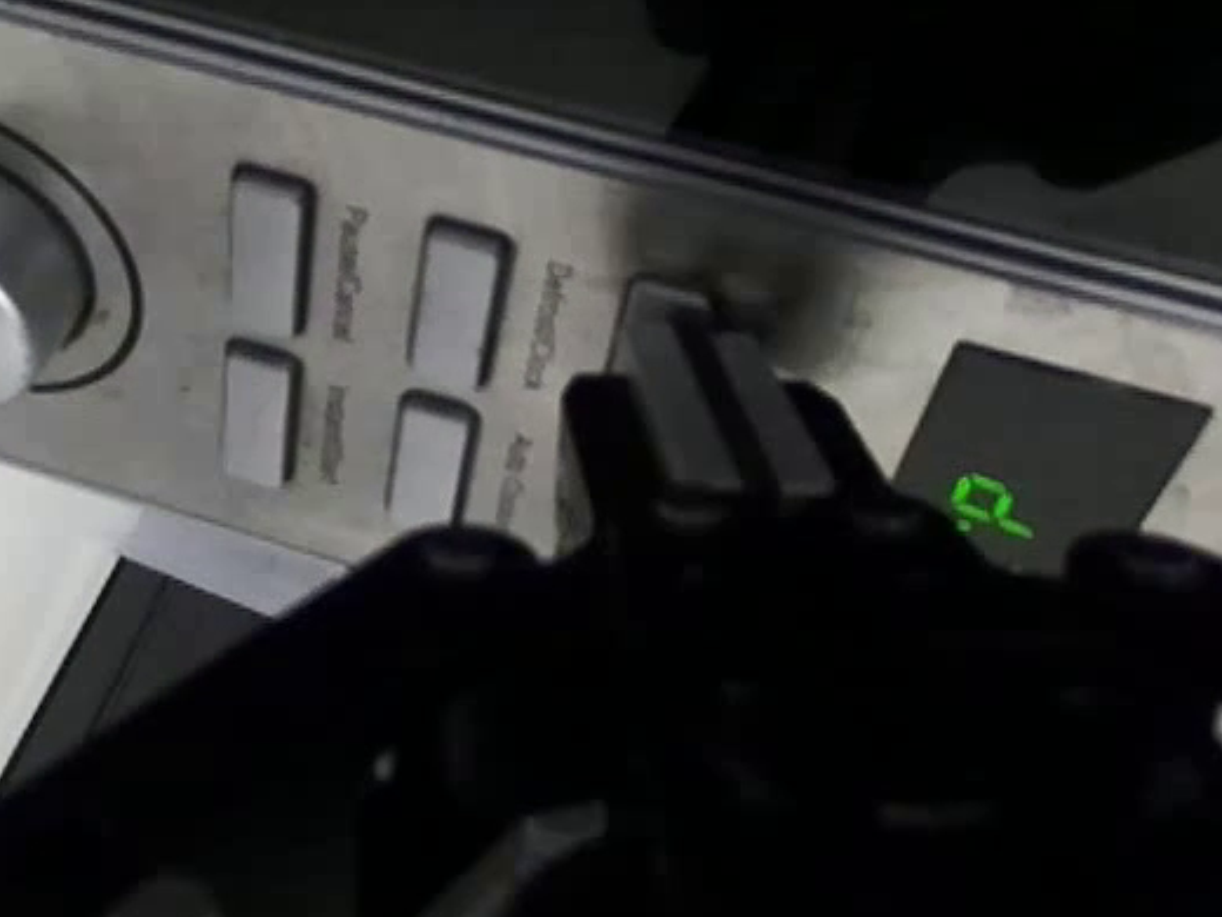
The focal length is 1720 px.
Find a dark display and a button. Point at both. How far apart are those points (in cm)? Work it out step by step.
Dark display: pixel (1044, 454), depth ≈ 17.3 cm
Button: pixel (459, 290), depth ≈ 18.1 cm
Gap in the image plane ≈ 6.1 cm
Depth gap = 18.1 − 17.3 = 0.8 cm
Straight-line distance = √(gap in the image plane² + depth gap²) = √(6.1² + 0.8²) = 6.2 cm
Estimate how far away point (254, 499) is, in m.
0.218
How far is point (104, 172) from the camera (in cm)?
18.7
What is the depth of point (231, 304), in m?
0.193
